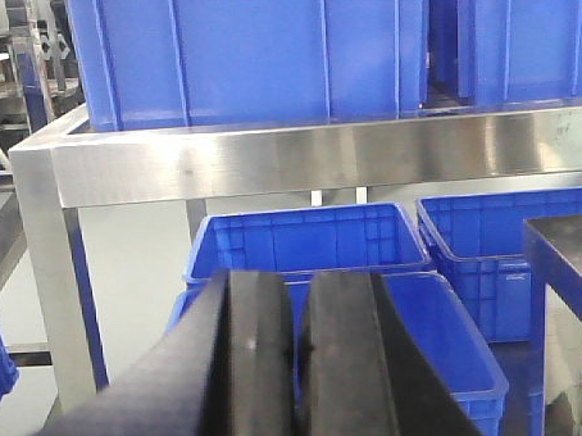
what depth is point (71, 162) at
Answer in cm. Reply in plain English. The depth is 55.5 centimeters.
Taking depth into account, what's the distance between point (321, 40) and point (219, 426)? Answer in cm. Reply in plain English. Roughly 52.7 centimeters.
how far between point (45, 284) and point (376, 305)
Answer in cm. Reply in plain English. Close to 54.9 centimeters.
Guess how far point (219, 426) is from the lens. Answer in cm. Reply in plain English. Point (219, 426) sits about 8.3 centimeters away.
